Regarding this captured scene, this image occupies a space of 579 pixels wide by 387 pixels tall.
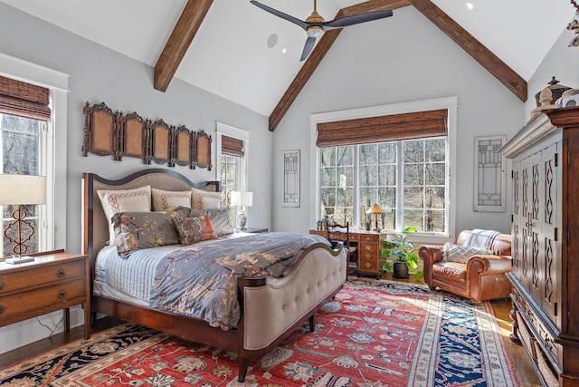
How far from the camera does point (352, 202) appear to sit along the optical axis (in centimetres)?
594

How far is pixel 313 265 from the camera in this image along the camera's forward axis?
2.95 metres

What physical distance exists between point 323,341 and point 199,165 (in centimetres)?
309

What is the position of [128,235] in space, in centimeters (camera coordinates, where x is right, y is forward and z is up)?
(-150, 301, -39)

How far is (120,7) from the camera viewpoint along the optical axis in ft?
11.0

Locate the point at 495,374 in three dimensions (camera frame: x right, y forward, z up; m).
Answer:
(1.48, 2.33, -1.30)

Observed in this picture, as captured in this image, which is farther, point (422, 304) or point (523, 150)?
point (422, 304)

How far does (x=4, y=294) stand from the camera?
2299mm

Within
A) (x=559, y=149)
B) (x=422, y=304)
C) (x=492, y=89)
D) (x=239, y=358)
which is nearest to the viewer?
(x=559, y=149)

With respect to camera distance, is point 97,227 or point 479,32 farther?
point 479,32

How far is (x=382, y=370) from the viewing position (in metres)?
2.39

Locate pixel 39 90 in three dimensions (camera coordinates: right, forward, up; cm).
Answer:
(-232, 301, 96)

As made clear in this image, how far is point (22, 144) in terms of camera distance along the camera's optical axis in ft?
9.77

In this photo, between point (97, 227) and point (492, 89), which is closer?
point (97, 227)

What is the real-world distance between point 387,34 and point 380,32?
0.14 metres

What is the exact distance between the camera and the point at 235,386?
2162 mm

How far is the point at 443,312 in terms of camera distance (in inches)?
142

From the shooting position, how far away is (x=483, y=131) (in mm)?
4812

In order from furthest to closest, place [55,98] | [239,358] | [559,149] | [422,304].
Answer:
1. [422,304]
2. [55,98]
3. [239,358]
4. [559,149]

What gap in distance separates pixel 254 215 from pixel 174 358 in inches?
146

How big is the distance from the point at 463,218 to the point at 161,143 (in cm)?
449

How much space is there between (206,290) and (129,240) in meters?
1.15

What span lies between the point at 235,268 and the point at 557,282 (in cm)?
189
